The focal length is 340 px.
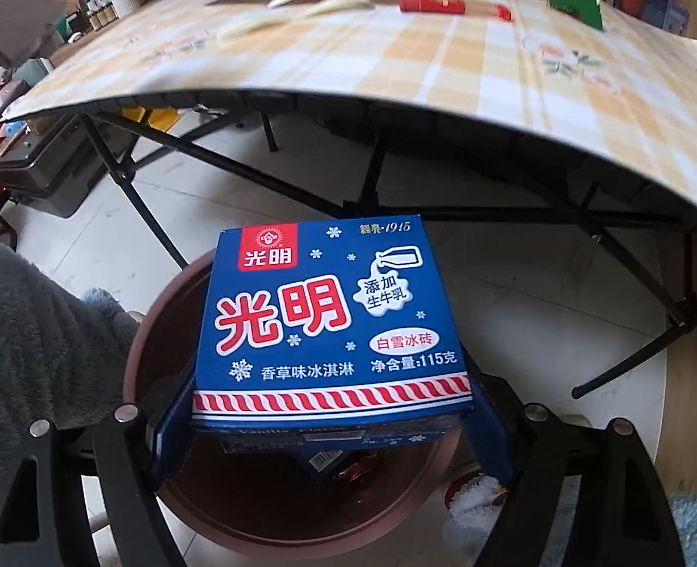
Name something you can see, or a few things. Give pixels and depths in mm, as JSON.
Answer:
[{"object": "brown bin", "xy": [277, 536], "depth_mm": 182}, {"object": "blue box", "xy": [331, 324], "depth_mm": 103}]

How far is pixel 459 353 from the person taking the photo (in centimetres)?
9.7

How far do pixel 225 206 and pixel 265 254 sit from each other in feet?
2.359

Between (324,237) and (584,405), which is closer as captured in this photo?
(324,237)

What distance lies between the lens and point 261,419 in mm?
85

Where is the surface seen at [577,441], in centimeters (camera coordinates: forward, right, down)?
(6.4, 5.9, 4.1)

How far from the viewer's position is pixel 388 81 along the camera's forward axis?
0.118 metres

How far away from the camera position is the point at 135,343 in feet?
0.769

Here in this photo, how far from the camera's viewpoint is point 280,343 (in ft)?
0.325

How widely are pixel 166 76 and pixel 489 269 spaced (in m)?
0.617

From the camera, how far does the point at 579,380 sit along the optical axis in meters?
0.495

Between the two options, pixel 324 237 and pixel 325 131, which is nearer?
pixel 324 237

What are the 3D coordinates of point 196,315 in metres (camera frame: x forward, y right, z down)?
(0.286, -0.139, 0.031)

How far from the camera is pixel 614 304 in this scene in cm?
54.8

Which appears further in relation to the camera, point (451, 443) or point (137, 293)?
point (137, 293)

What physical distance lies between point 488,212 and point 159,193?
88.4 centimetres

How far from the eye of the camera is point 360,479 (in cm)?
35.4

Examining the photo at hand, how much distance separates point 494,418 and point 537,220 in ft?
0.710
